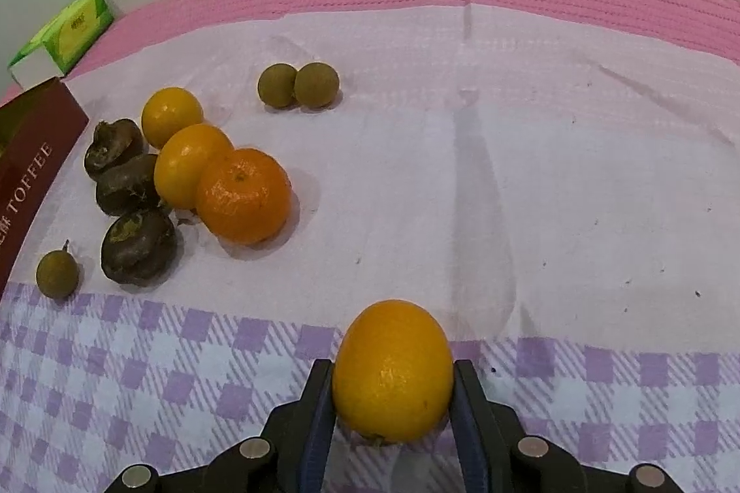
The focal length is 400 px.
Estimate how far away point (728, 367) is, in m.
0.111
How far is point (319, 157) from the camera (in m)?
0.180
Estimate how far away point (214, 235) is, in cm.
14.9
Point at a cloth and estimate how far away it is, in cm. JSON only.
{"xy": [635, 213], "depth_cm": 14.7}
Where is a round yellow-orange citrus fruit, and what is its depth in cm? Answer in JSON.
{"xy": [392, 375], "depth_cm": 10.1}
